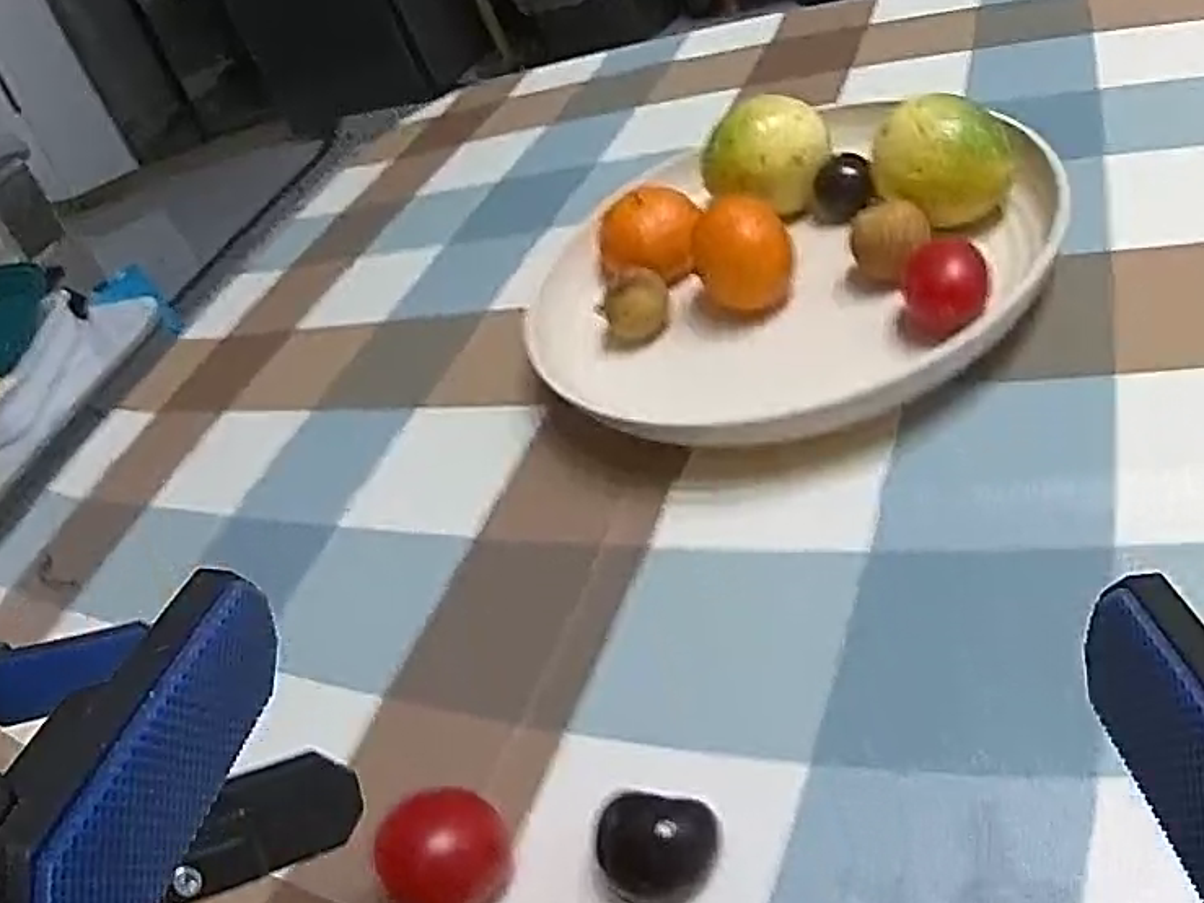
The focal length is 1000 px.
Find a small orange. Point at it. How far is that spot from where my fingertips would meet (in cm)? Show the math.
Where the fingertips would meet: pixel (689, 583), depth ≈ 12.9 cm
Small orange: pixel (747, 256), depth ≈ 34.7 cm
Ahead = object depth - fingertip depth = 34.7 - 12.9 = 21.8 cm
Right of the fingertips ≈ 2.2 cm
Down from the fingertips ≈ -5.4 cm
Total distance = sqrt(ahead^2 + right^2 + down^2) = sqrt(21.8^2 + 2.2^2 + (-5.4)^2) = 22.6 cm
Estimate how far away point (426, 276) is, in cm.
49.9
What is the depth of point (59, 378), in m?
0.843
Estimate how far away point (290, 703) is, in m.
0.282
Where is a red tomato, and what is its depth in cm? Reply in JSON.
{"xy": [439, 851], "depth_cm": 19.8}
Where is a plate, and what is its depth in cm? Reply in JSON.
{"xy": [828, 359], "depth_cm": 33.0}
